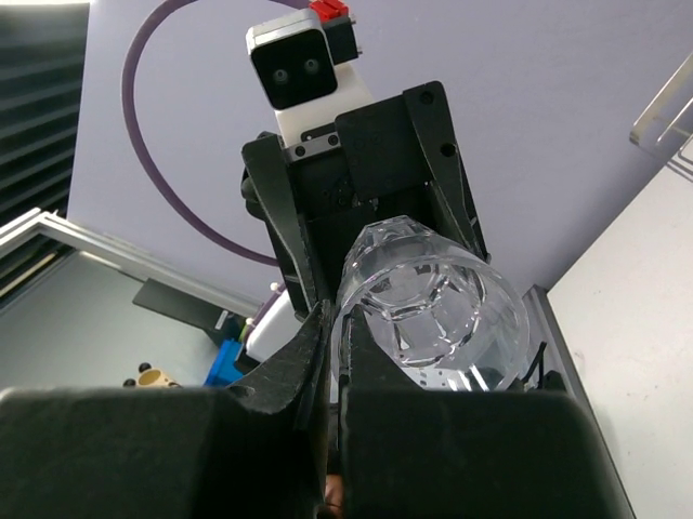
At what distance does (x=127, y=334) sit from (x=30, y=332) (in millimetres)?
576

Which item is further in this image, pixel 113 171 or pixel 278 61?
pixel 113 171

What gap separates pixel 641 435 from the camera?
1.528ft

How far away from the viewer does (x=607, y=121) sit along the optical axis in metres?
0.622

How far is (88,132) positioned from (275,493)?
0.846 m

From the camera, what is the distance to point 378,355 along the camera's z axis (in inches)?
3.71

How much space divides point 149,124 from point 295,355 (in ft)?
2.411

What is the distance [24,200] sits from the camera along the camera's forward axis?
2508 mm

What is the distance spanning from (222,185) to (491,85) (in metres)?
0.466

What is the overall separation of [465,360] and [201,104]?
65.2cm

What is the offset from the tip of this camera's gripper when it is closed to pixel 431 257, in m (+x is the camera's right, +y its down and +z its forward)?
(0.032, -0.018, 0.001)

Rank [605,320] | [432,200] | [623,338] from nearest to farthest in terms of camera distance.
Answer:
[432,200]
[623,338]
[605,320]

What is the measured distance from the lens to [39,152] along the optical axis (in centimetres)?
246.3

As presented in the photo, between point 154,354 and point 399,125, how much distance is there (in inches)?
123.68

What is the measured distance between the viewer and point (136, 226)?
2.696 feet

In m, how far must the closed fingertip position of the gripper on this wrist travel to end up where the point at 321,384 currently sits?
0.057

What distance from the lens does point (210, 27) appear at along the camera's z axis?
610mm

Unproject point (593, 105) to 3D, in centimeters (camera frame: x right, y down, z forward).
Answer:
(34.7, -22.1, 61.3)

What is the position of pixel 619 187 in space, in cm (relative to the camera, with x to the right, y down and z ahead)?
(42.2, -11.1, 67.2)

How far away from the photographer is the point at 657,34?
1.821 ft

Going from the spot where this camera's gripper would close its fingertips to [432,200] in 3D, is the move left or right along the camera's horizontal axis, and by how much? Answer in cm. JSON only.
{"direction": "right", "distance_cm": 4.5}

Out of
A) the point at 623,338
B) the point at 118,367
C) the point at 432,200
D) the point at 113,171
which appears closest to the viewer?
the point at 432,200

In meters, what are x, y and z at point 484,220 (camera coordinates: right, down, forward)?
(0.224, -0.065, 0.737)

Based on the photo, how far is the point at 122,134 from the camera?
722mm

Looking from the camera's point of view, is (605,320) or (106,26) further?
(106,26)

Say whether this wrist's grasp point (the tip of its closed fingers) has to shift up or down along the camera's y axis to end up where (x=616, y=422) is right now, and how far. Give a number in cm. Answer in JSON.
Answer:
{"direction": "down", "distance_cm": 17.9}

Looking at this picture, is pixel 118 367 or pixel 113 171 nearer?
pixel 113 171
